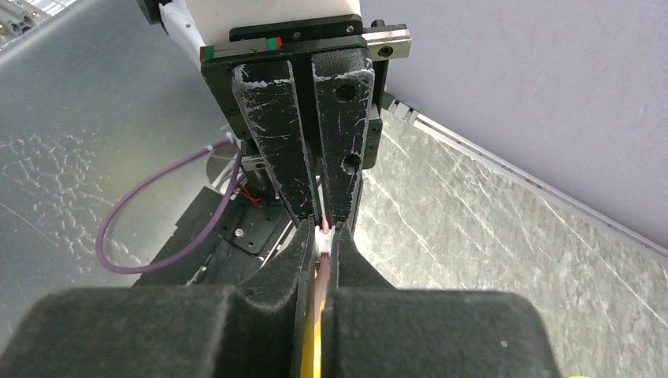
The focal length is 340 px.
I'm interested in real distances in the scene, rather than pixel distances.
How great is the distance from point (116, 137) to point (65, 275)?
19.3 cm

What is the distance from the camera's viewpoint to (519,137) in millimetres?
591

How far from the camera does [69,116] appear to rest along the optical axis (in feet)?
1.58

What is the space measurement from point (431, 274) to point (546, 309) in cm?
18.4

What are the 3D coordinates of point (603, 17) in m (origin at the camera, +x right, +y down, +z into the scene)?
(0.313, -0.202, 0.403)

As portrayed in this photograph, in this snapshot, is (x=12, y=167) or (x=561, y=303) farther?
(x=561, y=303)

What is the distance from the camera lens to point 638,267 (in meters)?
0.56

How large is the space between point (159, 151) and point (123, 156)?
1.85 inches

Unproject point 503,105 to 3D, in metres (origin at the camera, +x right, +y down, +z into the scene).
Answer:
(0.268, -0.135, 0.557)

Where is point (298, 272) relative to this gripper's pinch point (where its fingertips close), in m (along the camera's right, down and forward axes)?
(-0.005, 0.003, -0.060)

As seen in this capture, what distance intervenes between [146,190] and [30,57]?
0.945 feet

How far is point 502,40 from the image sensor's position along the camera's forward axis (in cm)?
47.8

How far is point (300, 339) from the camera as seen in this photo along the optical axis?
0.201 ft

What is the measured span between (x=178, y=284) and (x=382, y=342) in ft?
1.48

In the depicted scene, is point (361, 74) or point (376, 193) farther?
point (376, 193)

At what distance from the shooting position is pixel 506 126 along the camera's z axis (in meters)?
0.59

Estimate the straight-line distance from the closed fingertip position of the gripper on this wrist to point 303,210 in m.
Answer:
0.02

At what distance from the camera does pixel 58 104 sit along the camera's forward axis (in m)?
0.49

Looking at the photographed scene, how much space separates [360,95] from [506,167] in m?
0.58

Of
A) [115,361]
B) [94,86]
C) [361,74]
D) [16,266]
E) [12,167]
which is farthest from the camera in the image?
[94,86]

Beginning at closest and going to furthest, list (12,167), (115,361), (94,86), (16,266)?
(115,361) < (16,266) < (12,167) < (94,86)

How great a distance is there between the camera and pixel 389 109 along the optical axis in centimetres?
62.4

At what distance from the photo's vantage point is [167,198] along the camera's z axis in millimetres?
460

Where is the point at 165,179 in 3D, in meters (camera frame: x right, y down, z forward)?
(-0.241, -0.011, 0.470)

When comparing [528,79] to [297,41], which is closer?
[297,41]

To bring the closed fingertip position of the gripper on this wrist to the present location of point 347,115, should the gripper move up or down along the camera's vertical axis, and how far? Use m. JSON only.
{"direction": "up", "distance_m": 0.046}

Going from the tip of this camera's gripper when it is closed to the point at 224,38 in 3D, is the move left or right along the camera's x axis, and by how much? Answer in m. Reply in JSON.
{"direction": "left", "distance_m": 0.038}
